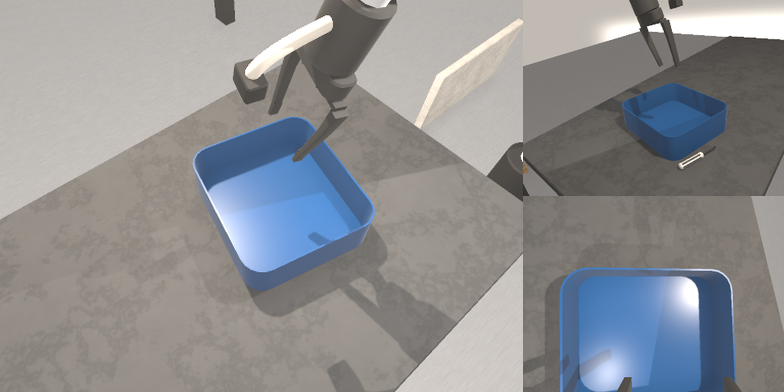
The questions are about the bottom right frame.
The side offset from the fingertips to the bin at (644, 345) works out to 50mm to the left.
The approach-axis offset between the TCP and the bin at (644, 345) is 171mm.
